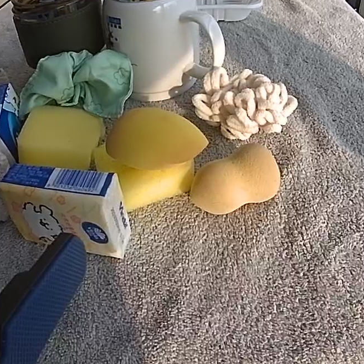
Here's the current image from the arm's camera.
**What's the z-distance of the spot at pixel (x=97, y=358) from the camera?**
16.9 centimetres

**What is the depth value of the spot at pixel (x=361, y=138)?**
25.9 centimetres

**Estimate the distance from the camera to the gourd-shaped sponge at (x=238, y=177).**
20.6 centimetres

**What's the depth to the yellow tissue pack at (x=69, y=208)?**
18.2 centimetres

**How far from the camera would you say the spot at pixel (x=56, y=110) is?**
25.7 centimetres

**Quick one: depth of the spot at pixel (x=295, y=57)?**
34.9 centimetres

